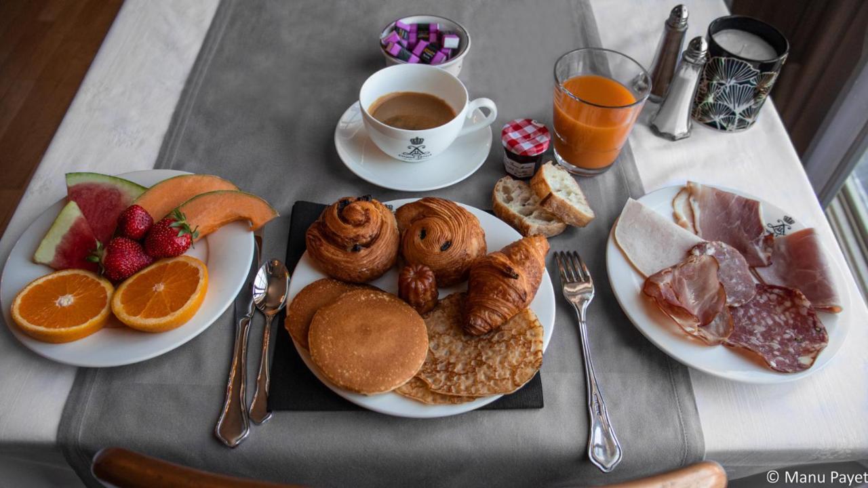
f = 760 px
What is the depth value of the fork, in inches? 22.3
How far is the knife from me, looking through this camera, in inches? 22.7
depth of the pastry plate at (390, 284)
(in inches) 24.3
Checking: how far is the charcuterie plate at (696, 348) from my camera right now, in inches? 22.8
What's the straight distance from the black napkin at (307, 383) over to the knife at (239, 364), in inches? 2.3
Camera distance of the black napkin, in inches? 22.2
